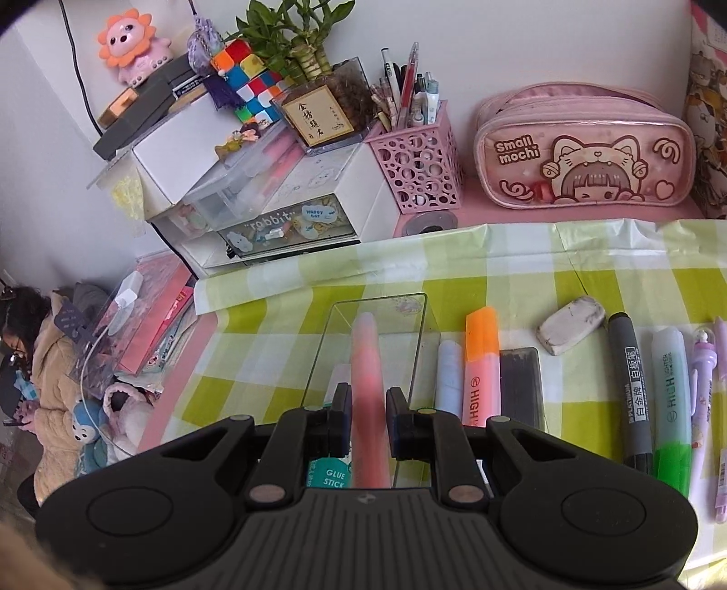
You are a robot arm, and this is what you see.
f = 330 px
### The pink pen holder at [420, 168] and the spot at pixel [521, 342]: distance? Reply in plain English.
The straight-line distance between the pink pen holder at [420, 168] and the spot at pixel [521, 342] is 19.3 cm.

### The pink highlighter at [366, 377] and the worn eraser at [570, 325]: distance? Reply in plain English.
The straight-line distance between the pink highlighter at [366, 377] and the worn eraser at [570, 325] is 14.5 cm.

### The pink pencil case at [586, 154] and the grey marker at [632, 390]: distance? Reply in plain English.
The straight-line distance between the pink pencil case at [586, 154] and the grey marker at [632, 390] is 18.9 cm.

### The orange highlighter at [482, 363] and the green-and-white checked cloth at [591, 254]: distance? Reply in plain English.
The straight-line distance between the orange highlighter at [482, 363] and the green-and-white checked cloth at [591, 254] is 13.6 cm.

### The dark flat case at [520, 381] and the spot at pixel [503, 91]: distance? Reply in plain English.
The straight-line distance between the dark flat case at [520, 381] and the spot at pixel [503, 91] is 27.8 cm.

### The pale stick at [448, 377] and the spot at pixel [131, 105]: distance? Reply in plain English.
The straight-line distance between the pale stick at [448, 377] and the spot at pixel [131, 105] is 35.8 cm.

### Measured from the camera, is the worn eraser at [570, 325] farther than the green-and-white checked cloth at [591, 254]? Answer yes or no.
no

